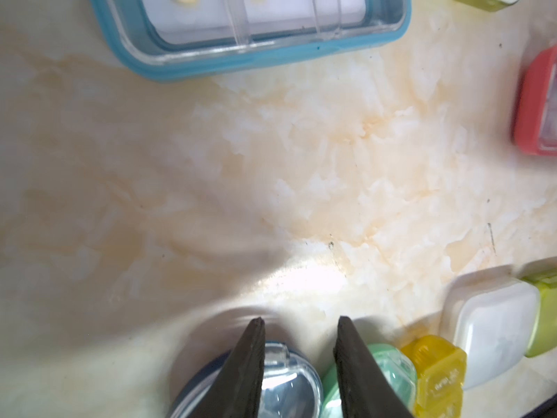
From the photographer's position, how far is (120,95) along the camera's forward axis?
0.083 meters

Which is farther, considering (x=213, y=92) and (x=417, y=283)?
(x=417, y=283)

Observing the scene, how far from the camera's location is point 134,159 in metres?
0.088

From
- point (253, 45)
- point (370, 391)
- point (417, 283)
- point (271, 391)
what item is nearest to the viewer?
point (370, 391)

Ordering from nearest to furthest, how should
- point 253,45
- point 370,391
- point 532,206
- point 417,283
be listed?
point 370,391, point 253,45, point 417,283, point 532,206

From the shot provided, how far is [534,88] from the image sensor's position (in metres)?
0.142

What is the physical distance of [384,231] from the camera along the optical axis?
13.5cm

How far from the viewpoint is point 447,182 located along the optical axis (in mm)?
145

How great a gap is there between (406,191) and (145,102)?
0.135 m

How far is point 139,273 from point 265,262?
0.051 metres

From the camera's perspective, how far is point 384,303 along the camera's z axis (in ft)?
0.482

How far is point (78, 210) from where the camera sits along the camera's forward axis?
8.6 cm

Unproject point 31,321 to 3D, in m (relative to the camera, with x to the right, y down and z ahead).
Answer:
(-0.086, 0.037, 0.089)

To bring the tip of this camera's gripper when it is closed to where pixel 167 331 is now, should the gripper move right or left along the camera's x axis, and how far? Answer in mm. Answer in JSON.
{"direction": "left", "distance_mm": 54}

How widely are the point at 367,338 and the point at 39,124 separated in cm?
18.1

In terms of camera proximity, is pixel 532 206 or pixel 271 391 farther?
pixel 532 206

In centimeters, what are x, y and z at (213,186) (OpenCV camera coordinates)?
(-2.6, -0.9, 9.9)

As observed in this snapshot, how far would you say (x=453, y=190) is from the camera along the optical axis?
0.487ft

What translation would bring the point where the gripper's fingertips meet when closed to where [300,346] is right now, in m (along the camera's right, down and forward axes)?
(0.005, 0.023, 0.035)

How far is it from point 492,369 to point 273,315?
18.6 cm

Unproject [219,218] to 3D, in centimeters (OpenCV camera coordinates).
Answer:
(-2.5, 0.4, 10.2)

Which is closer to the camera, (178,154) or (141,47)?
(141,47)

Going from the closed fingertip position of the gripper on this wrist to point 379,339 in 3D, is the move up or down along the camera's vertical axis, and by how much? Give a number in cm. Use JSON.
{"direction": "down", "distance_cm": 3.2}

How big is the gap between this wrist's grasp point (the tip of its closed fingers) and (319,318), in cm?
4.0

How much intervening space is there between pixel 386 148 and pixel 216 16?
0.317ft

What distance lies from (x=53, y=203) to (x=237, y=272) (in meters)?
0.069

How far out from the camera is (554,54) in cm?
13.5
